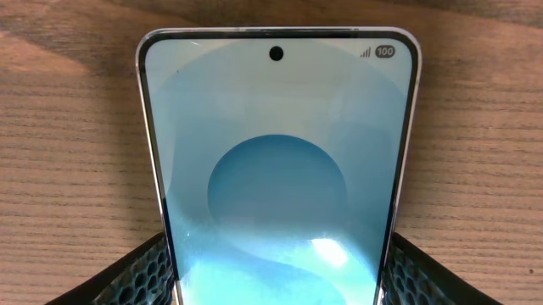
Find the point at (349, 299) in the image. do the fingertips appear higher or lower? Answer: The fingertips are higher in the image.
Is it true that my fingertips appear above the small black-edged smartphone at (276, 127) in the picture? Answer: No.
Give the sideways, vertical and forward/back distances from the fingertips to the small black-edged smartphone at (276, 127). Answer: You'd move 2 mm right, 46 mm up and 1 mm back.
